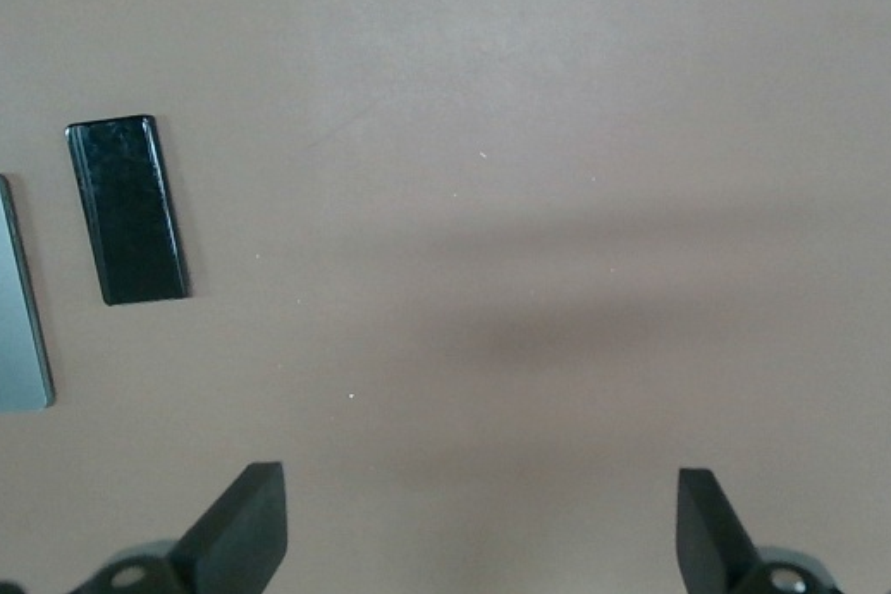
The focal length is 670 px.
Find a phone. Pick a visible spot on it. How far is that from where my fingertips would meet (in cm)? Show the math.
Where the fingertips would meet: at (488, 482), depth: about 16.4 cm
Phone: at (117, 152), depth: about 55.5 cm
Ahead = object depth - fingertip depth = 55.5 - 16.4 = 39.1 cm
Right of the fingertips: about -33.8 cm
Down from the fingertips: about -13.4 cm
Distance = sqrt(ahead^2 + right^2 + down^2) = sqrt(39.1^2 + (-33.8)^2 + (-13.4)^2) = 53.4 cm
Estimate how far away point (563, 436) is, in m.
0.605
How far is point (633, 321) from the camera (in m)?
0.586
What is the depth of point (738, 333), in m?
0.587
